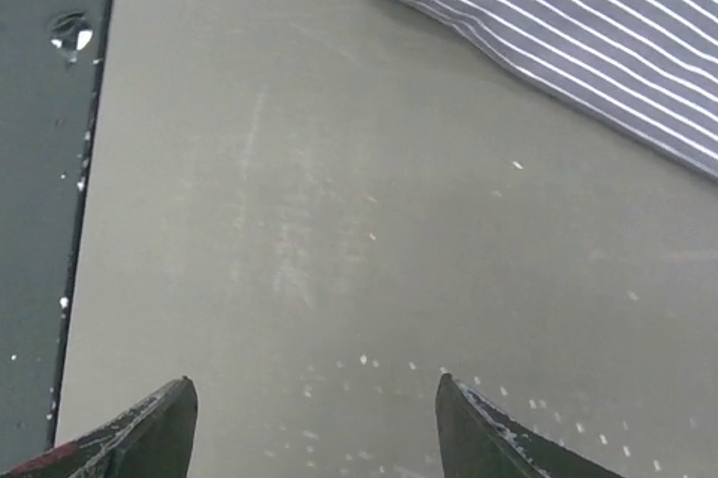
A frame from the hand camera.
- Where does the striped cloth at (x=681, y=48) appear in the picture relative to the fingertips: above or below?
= above
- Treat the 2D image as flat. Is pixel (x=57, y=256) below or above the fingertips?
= above
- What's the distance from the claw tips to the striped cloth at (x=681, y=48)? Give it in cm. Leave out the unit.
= 24.4
